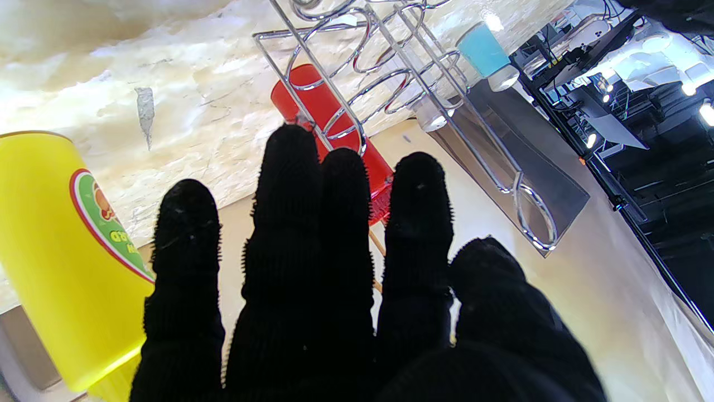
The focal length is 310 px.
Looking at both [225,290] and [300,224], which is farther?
[225,290]

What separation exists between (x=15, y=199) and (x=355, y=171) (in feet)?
0.496

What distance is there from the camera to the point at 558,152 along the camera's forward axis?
897 millimetres

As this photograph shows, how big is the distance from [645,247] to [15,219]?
4.187ft

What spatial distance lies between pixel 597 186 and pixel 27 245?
1.192 metres

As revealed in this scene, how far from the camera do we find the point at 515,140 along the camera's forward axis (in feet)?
2.744

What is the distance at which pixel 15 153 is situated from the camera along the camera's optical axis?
0.443ft

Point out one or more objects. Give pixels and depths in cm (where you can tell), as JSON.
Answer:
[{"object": "wire rack", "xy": [390, 72]}, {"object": "red bottle", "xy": [326, 114], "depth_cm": 22.7}, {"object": "yellow bottle", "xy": [56, 252], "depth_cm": 13.0}, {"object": "blue shaker", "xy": [483, 49], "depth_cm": 40.9}]

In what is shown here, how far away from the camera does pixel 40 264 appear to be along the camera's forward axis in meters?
0.128

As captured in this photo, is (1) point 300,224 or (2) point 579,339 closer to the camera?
(1) point 300,224

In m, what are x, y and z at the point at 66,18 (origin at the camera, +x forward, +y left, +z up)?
(0.109, 0.101, 0.066)

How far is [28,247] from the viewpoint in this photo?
0.128 m

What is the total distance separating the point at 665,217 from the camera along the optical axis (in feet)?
12.756

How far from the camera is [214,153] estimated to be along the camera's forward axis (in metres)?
0.278

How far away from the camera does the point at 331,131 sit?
0.738 ft

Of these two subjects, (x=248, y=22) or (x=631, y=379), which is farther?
(x=631, y=379)

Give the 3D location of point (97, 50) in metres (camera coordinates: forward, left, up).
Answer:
(0.127, 0.104, 0.063)

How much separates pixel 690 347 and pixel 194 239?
3.928 feet
